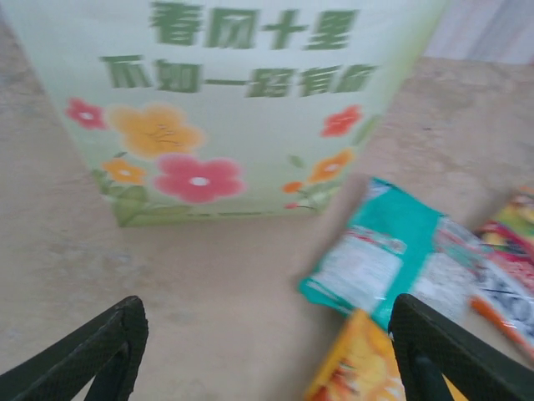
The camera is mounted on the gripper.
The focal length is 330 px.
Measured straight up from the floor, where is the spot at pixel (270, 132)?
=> 5.8 in.
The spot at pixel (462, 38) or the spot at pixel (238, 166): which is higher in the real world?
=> The spot at pixel (238, 166).
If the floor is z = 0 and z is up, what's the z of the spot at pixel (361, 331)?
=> 1.5 in.
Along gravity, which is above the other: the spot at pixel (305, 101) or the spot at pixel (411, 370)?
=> The spot at pixel (411, 370).
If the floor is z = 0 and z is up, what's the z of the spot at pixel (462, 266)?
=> 1.4 in.
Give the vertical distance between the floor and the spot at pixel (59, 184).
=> 0.0 in.
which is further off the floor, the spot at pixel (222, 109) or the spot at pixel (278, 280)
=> The spot at pixel (222, 109).
